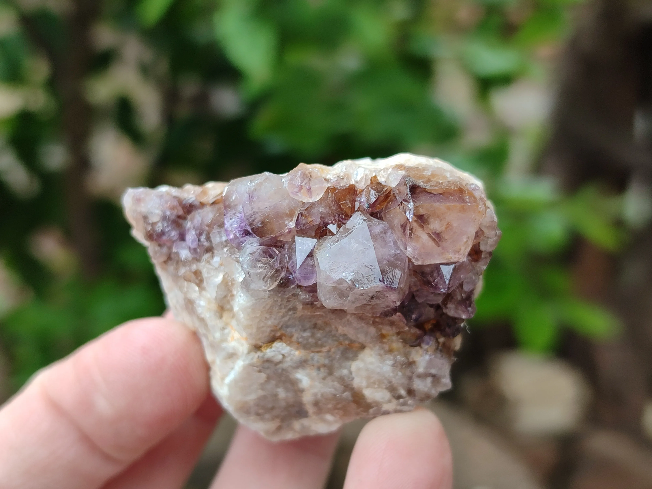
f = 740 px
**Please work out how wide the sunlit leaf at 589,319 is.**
Approximately 1.7cm.

